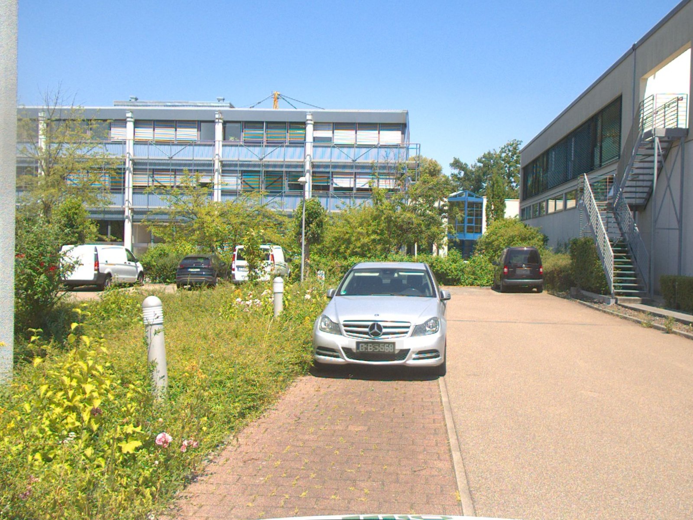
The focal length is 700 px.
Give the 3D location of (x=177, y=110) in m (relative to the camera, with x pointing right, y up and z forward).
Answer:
(-11.15, 9.39, 46.34)

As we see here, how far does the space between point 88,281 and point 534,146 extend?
110ft

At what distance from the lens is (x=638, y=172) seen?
26730 millimetres

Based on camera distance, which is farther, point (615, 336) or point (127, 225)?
point (127, 225)

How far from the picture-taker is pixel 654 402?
766 centimetres

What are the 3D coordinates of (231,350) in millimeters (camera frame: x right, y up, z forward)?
(-1234, -929, 7565)

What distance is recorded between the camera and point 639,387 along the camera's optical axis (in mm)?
8638

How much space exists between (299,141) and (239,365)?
45763 mm

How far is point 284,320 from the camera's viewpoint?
10.4 meters

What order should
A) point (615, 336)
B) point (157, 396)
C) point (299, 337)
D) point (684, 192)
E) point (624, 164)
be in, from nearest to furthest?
1. point (157, 396)
2. point (299, 337)
3. point (615, 336)
4. point (684, 192)
5. point (624, 164)

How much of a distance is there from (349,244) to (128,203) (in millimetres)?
18353

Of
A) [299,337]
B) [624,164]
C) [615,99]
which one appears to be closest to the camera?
[299,337]

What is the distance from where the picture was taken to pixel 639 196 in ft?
83.3

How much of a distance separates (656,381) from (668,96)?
20.7m

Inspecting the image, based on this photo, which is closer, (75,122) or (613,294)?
(613,294)

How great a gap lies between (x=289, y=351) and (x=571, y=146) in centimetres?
3425

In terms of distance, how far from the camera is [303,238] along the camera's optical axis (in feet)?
97.5

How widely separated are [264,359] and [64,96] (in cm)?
3679

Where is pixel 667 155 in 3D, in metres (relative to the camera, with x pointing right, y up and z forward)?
(10.89, 3.39, 23.54)

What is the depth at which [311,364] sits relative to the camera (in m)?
9.59

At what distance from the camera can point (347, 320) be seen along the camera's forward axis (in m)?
8.99

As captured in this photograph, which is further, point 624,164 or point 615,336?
point 624,164

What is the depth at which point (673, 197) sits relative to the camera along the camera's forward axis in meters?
22.5
